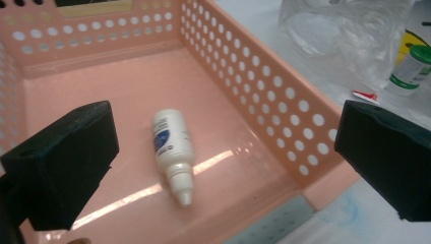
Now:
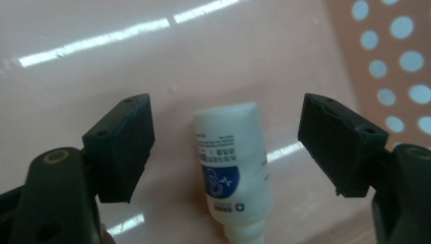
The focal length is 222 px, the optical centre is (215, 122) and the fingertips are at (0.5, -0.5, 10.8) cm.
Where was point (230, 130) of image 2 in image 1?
[165, 116]
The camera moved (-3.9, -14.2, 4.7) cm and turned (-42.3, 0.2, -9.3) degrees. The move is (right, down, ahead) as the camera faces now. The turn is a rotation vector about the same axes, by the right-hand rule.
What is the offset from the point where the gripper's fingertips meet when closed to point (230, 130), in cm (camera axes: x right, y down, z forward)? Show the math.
In image 1: (165, 116)
Lens distortion: small
Corrected for the turn = (165, 116) rotated by (42.3, -0.2, 9.3) degrees = (163, -104)
Parallax in y = -104 − 130 = -234 px
Pixels from centre = -104 − 122 = -226 px
Depth = (focal length × move down − pixels from centre × move ahead) ÷ parallax = (222 × (-14.2) − (-226) × 4.7) ÷ (-234) = (-3152.4 − (-1062.2)) ÷ (-234) = -2090.2 ÷ (-234) = 8.9 cm
Right of the camera = (x − centre x) × depth ÷ focal length = (230 − 215) × 8.9 ÷ 222 = 0.6 cm
Down from the camera = (y − centre y) × depth ÷ focal length = (130 − 122) × 8.9 ÷ 222 = 0.3 cm
Offset = (right, down, depth) − fingertips = (0.6, 0.3, 8.9) − (0.5, -0.5, 10.8) = (0.1, 0.8, -1.9) cm
Is that point where the fingertips would close? yes
